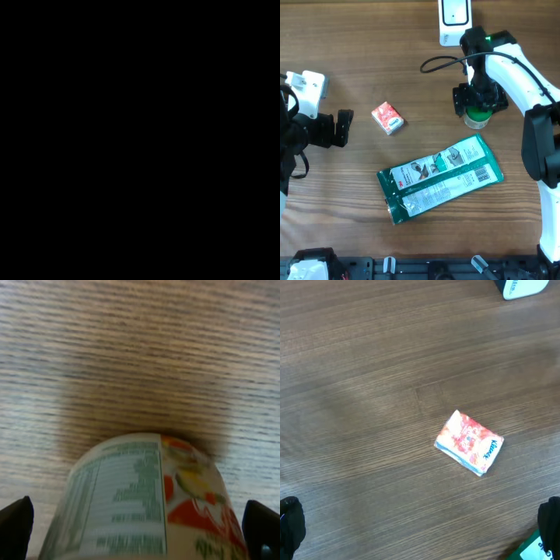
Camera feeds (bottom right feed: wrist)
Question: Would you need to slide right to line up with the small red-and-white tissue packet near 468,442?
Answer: yep

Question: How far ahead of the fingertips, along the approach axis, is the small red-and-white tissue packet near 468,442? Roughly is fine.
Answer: 20 cm

